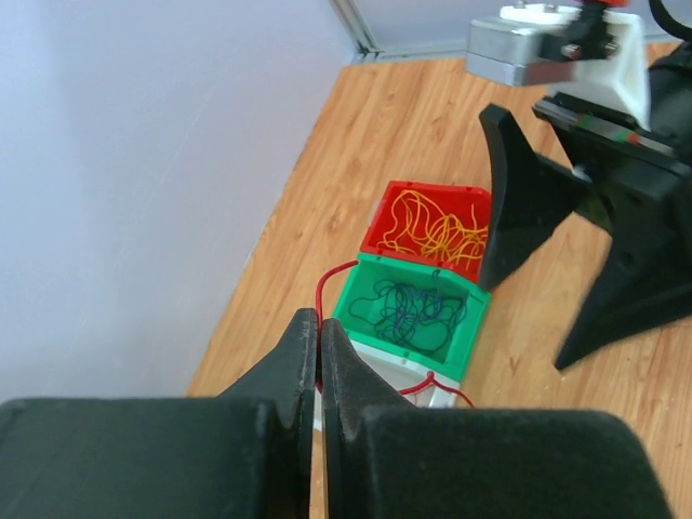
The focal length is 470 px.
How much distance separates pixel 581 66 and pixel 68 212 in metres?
0.608

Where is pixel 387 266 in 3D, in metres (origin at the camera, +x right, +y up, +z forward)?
(0.056, -0.010, 0.644)

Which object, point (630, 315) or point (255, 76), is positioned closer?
point (630, 315)

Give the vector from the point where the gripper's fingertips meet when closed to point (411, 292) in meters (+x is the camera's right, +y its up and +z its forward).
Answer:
(0.101, -0.027, 0.528)

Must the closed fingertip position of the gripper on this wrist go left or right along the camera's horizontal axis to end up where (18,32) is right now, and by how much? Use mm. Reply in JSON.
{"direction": "left", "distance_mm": 366}

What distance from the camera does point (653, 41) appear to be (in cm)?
68.9

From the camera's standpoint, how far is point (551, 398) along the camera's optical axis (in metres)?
0.549

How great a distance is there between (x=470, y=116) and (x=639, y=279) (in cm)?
60.9

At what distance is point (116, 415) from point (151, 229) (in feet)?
2.368

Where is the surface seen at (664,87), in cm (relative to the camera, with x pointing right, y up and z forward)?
(15.4, 8.3, 23.2)

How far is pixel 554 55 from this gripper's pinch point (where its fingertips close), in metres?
0.144

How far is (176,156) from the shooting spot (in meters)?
0.708

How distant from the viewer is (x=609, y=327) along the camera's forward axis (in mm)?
248

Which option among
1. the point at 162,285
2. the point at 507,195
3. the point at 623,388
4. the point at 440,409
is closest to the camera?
the point at 440,409

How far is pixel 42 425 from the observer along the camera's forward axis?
3.2 centimetres

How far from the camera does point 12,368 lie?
56.9 centimetres

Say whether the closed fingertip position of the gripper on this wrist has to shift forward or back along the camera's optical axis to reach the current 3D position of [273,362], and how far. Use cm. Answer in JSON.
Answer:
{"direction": "back", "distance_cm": 5.0}

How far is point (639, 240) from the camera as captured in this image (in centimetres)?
20.9

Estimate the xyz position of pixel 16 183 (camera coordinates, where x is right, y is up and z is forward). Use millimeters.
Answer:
(-397, 92, 538)

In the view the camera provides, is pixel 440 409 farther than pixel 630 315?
No

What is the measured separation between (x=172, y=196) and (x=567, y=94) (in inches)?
24.14

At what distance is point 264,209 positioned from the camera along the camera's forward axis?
0.880m

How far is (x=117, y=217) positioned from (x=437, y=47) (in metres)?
0.678

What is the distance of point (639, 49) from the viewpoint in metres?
0.199

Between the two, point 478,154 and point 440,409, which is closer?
point 440,409

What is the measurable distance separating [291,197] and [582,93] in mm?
704

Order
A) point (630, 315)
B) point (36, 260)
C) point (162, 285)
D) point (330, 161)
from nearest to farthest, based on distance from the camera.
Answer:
point (630, 315)
point (36, 260)
point (162, 285)
point (330, 161)
